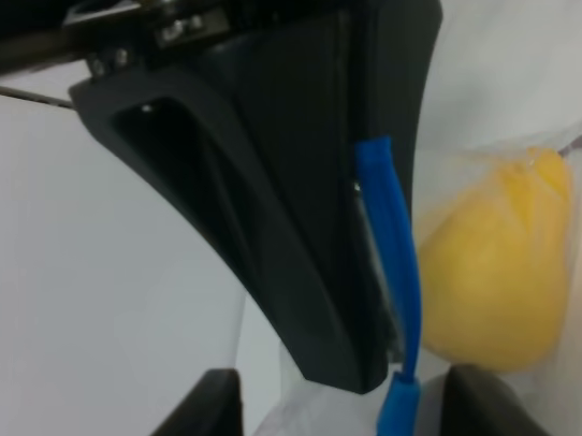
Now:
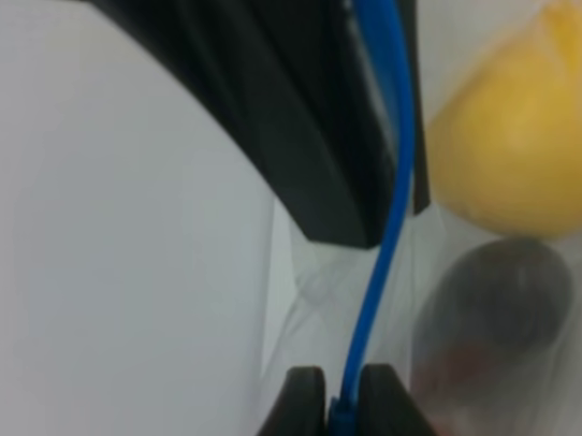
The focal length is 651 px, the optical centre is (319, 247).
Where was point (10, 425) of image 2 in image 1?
out of view
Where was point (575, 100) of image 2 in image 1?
[527, 251]
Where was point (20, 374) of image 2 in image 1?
out of view
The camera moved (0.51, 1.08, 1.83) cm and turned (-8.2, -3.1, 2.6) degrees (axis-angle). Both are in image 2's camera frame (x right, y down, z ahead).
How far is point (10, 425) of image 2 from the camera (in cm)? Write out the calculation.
Same point in image 1: out of view, so can't triangulate
Depth by eye ≈ 43.8 cm
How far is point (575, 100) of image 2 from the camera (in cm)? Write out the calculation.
Same point in image 1: (527, 251)
Lens distortion: small
With the camera's turn undone = (527, 251) rotated by (8.2, 3.1, -2.6) degrees = (567, 146)
Parallax in y = 146 − 100 = 46 px
Pixels from centre = 146 − 247 = -101 px
Depth = (focal length × move down − pixels from centre × move ahead) ÷ parallax = (651 × 1.08 − (-101) × 1.83) ÷ 46 = (703.08 − (-184.83)) ÷ 46 = 887.91 ÷ 46 = 19.3 cm
